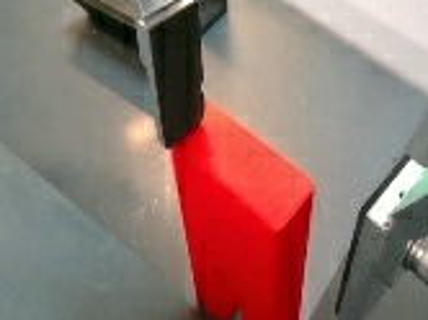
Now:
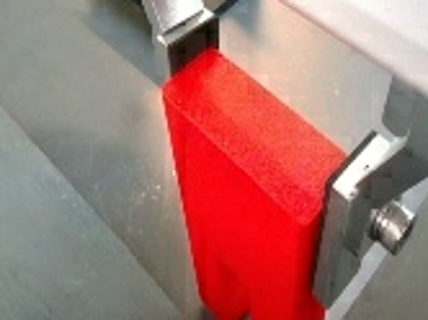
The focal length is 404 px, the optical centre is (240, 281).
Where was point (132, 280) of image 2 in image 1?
[147, 281]
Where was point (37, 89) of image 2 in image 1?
[33, 127]
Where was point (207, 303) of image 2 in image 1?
[211, 293]
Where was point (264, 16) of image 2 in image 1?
[233, 41]
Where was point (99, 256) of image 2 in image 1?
[116, 265]
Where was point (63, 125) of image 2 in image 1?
[62, 157]
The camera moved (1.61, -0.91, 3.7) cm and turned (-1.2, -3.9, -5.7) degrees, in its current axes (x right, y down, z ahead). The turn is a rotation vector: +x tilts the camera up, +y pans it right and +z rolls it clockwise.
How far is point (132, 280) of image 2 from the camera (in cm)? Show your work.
In image 1: (147, 281)
Lens distortion: small
Without the rotation = (147, 281) rotated by (1.2, 3.9, 5.7) degrees = (176, 265)
Disparity in x = 176 - 132 = 44 px
Pixels from centre = 176 - 240 = -64 px
Depth = (focal length · move right - pixels from centre · move ahead) / disparity = (404 · 1.61 - (-64) · 3.7) / 44 = (650.44 - (-236.8)) / 44 = 887.24 / 44 = 20.2 cm
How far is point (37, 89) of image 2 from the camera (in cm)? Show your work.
In image 1: (33, 127)
Lens distortion: small, but non-square pixels can throw off triangulation
Depth by eye ≈ 30.6 cm
